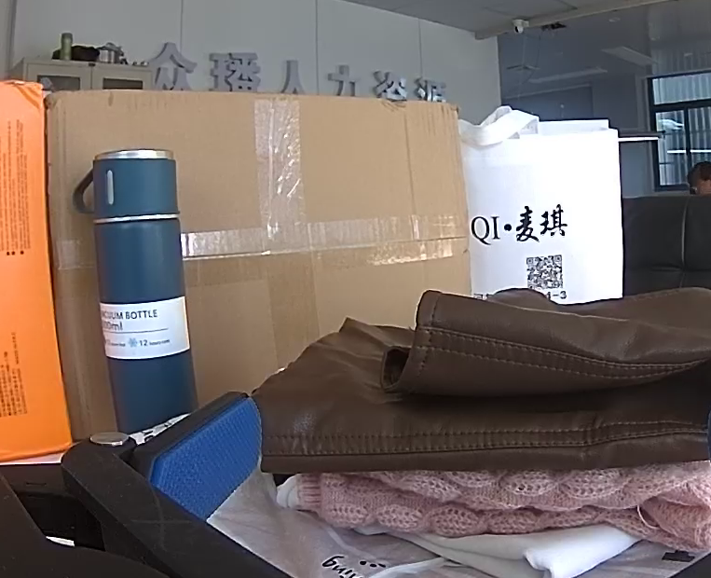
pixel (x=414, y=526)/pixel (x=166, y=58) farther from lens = pixel (x=166, y=58)
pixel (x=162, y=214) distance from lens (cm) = 47.0
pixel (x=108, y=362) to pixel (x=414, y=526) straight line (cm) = 27.5
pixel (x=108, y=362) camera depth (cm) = 47.6
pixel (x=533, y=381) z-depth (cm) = 25.7
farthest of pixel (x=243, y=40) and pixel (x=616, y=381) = pixel (x=243, y=40)
